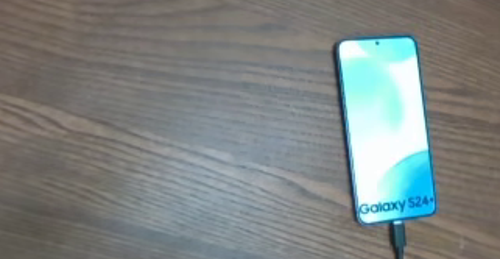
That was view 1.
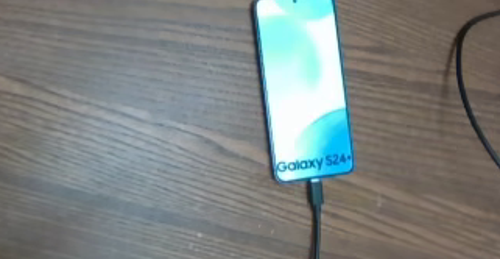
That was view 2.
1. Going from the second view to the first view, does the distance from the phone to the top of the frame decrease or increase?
Increase.
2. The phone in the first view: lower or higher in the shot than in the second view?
Lower.
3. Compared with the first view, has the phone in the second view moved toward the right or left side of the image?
Left.
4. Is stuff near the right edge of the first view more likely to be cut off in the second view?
No.
